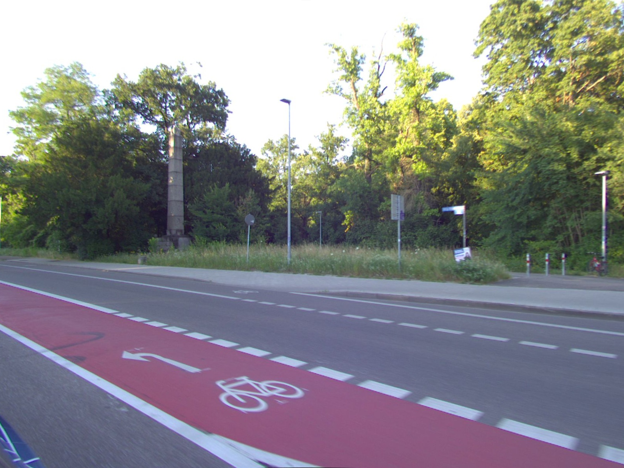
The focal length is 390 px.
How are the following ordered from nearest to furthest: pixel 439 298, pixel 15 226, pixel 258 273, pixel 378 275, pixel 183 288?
pixel 439 298, pixel 183 288, pixel 378 275, pixel 258 273, pixel 15 226

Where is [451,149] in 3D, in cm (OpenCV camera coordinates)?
(1708, -1003, 4767)

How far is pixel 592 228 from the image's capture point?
67.4ft

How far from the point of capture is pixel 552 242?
68.7ft

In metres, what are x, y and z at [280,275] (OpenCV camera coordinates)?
(-1.48, 1.93, 18.38)

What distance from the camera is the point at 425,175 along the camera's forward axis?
31.0 meters

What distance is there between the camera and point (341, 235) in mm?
44742

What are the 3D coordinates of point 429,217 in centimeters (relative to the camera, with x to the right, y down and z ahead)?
(979, -138, 3245)

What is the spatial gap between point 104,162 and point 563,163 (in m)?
32.5

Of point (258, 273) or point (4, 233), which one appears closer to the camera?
point (258, 273)

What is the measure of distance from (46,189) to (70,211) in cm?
385

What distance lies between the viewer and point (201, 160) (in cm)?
3750

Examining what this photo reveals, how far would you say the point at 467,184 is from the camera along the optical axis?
43.5 meters

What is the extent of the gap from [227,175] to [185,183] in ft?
13.1

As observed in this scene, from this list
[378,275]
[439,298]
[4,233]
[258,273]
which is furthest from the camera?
[4,233]

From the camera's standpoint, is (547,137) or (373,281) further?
(547,137)

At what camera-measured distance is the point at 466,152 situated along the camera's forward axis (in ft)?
160

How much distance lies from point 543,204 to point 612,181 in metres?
4.72

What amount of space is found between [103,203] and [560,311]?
30.3 m

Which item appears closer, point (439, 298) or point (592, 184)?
point (439, 298)

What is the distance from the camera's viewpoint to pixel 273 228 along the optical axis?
39132 mm

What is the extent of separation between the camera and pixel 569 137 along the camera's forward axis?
62.4ft

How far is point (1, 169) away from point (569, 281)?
90767 millimetres
